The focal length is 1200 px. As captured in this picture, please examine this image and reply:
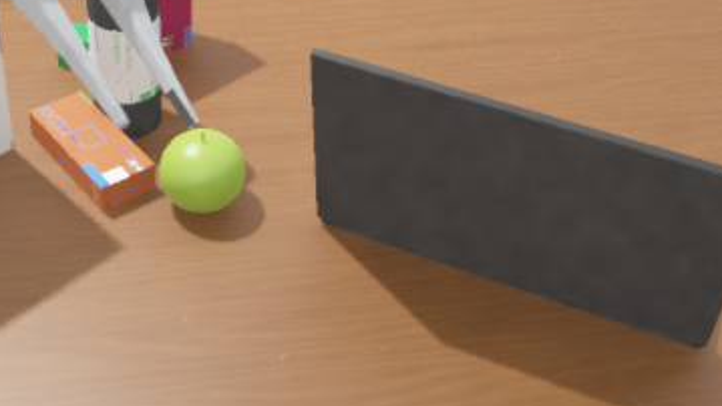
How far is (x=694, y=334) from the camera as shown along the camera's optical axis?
0.91 metres

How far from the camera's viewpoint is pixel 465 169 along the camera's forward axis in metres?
0.86

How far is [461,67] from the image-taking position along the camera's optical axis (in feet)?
3.82

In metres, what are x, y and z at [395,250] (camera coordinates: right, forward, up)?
(0.027, 0.971, -0.037)

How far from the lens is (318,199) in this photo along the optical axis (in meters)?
0.96

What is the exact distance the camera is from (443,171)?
87.1 cm

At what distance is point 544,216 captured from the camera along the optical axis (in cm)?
86.6

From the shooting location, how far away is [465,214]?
90.0 cm

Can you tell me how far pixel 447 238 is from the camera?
93.3 cm

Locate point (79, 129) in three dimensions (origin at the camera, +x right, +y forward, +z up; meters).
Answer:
(-0.239, 1.007, 0.062)

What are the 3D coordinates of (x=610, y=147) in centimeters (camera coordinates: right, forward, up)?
(16.0, 78.5, 3.6)

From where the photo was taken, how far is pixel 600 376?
2.932ft
